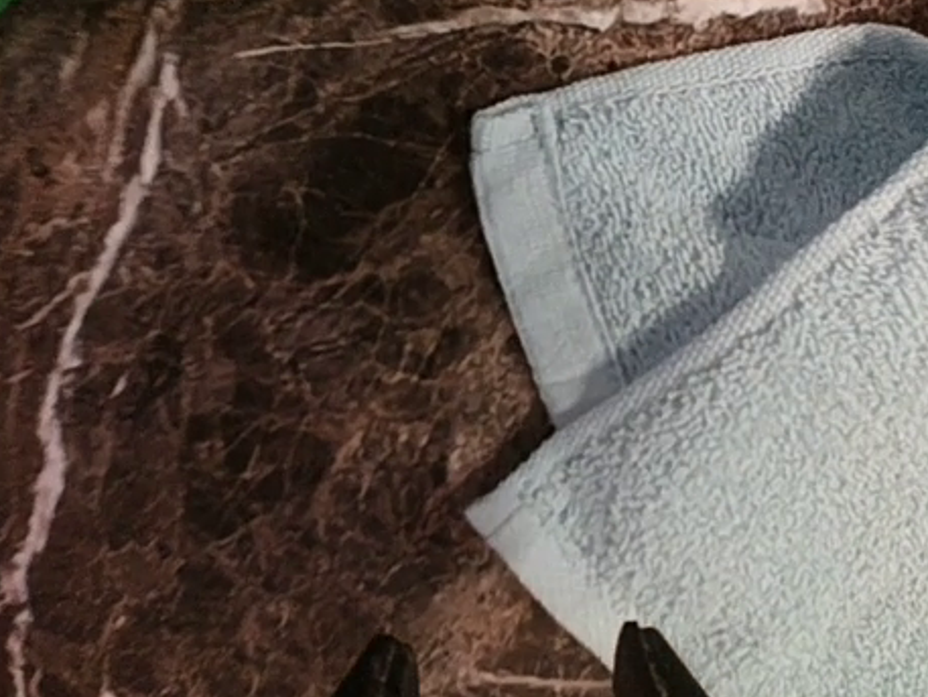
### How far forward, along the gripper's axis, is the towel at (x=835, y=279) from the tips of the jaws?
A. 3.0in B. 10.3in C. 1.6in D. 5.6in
C

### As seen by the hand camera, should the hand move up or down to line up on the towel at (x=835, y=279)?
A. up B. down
A

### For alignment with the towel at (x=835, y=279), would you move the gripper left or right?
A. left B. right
B

